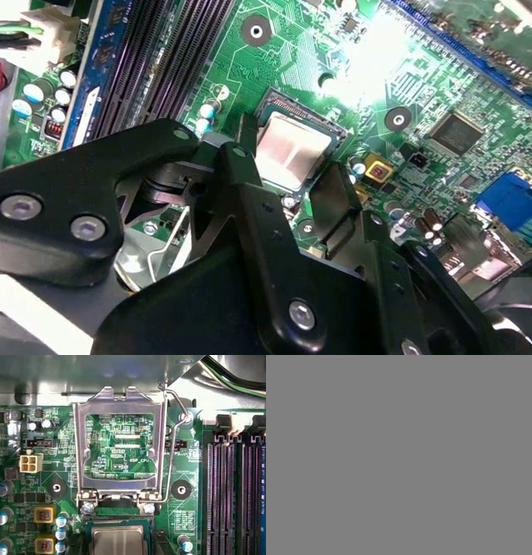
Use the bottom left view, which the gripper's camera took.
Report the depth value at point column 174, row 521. About 0.170 m.
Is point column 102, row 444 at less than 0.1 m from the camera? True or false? false
